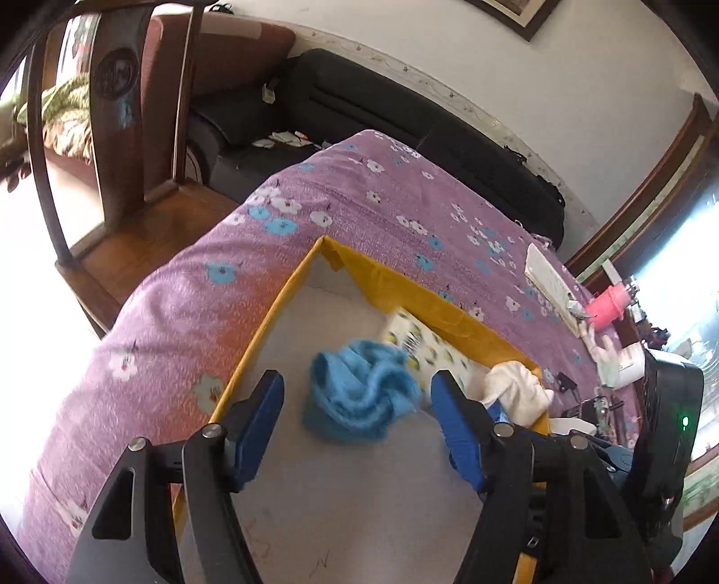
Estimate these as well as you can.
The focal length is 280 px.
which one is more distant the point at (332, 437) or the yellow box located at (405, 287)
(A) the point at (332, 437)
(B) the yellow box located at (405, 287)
B
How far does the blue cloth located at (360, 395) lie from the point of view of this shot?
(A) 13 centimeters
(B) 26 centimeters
A
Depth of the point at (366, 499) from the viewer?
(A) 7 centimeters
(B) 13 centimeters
B
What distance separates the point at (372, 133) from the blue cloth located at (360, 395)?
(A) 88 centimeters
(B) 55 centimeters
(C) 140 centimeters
B
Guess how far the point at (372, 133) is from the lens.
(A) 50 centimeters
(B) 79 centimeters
A
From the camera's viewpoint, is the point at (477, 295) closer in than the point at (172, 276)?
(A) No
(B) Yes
A
